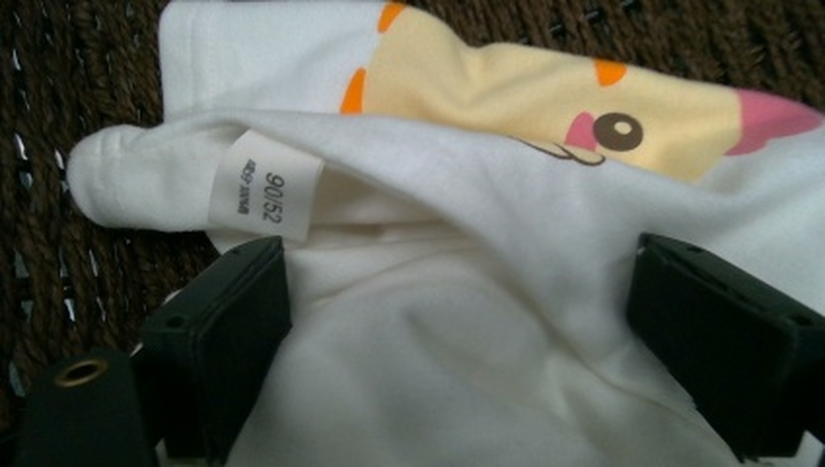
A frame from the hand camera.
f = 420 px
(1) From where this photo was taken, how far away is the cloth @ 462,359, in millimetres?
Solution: Somewhere near 87 mm.
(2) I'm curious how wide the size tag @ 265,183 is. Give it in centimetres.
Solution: Somewhere near 2.1 cm.
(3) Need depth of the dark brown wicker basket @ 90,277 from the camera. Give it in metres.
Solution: Looks like 0.107 m.
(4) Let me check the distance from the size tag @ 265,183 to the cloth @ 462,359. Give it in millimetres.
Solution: Best guess: 55 mm.
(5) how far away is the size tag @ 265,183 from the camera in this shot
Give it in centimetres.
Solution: It's about 8.9 cm away.
